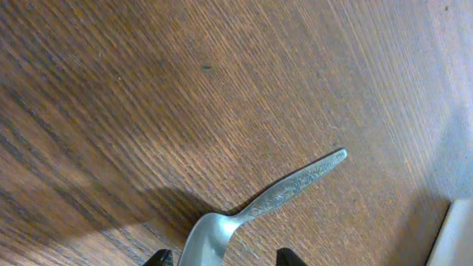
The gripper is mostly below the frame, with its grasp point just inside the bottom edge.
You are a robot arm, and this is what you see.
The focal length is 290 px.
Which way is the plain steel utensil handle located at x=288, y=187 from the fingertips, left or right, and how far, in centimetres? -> right: 3.3cm
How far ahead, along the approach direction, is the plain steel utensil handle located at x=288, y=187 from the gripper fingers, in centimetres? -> about 5.9cm
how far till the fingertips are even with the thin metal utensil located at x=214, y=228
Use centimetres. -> about 3.0cm
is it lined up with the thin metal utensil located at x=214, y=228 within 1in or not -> yes
